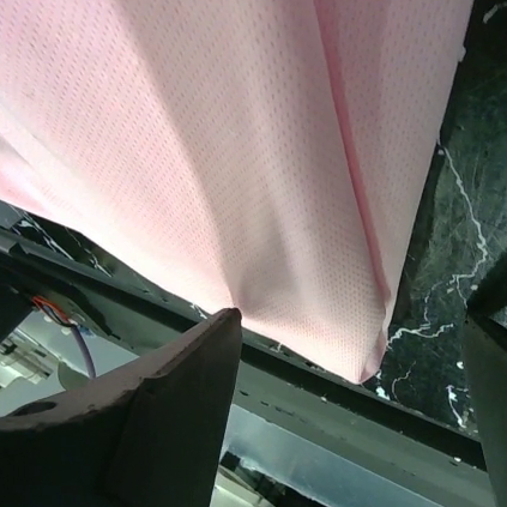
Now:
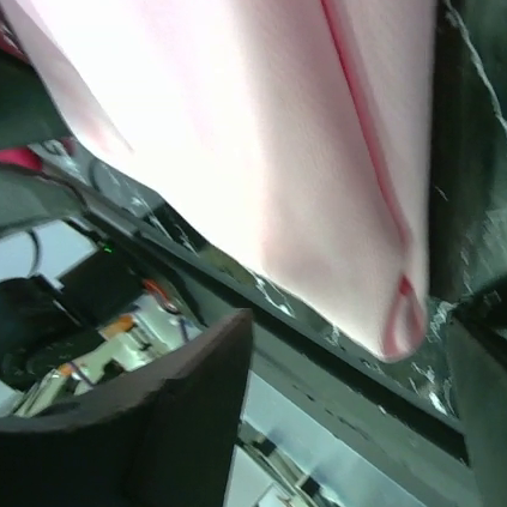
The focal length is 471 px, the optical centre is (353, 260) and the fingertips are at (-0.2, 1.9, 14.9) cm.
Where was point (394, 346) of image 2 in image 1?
[367, 372]
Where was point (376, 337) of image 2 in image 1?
[353, 368]
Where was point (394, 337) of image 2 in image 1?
[367, 366]
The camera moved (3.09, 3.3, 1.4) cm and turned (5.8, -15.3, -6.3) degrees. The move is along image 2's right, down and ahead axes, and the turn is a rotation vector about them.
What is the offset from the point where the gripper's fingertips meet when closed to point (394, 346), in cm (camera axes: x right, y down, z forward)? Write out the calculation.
In image 1: (367, 372)
Lens distortion: small
With the camera's turn undone = (367, 372) rotated by (-5.8, 15.3, 6.3) degrees = (483, 438)
Parallax in y = 438 - 346 = 92 px
Pixels from centre = 438 - 260 = 178 px
Depth = (focal length * move down - pixels from centre * move ahead) / parallax = (471 * 3.3 - 178 * 1.4) / 92 = (1554.3 - 249.2) / 92 = 1305.1 / 92 = 14.2 cm
Right of the camera = (x - centre x) * depth / focal length = (394 - 353) * 14.2 / 471 = 1.2 cm
Down from the camera = (y - centre y) * depth / focal length = (346 - 260) * 14.2 / 471 = 2.6 cm
From the fingertips = (right, down, depth) - fingertips = (1.2, 2.6, 14.2) - (-0.2, 1.9, 14.9) = (1.4, 0.7, -0.7) cm
Between the fingers? yes
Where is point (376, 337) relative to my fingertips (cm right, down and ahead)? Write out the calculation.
In image 1: (353, 368)
Lens distortion: small
With the camera's turn undone = (353, 368) rotated by (-5.8, 15.3, 6.3) degrees = (468, 431)
Parallax in y = 431 - 337 = 94 px
Pixels from centre = 431 - 260 = 171 px
Depth = (focal length * move down - pixels from centre * move ahead) / parallax = (471 * 3.3 - 171 * 1.4) / 94 = (1554.3 - 239.4) / 94 = 1314.9 / 94 = 14.0 cm
Right of the camera = (x - centre x) * depth / focal length = (376 - 353) * 14.0 / 471 = 0.7 cm
Down from the camera = (y - centre y) * depth / focal length = (337 - 260) * 14.0 / 471 = 2.3 cm
From the fingertips = (right, down, depth) - fingertips = (0.7, 2.3, 14.0) - (-0.2, 1.9, 14.9) = (0.9, 0.4, -0.9) cm
Between the fingers? yes
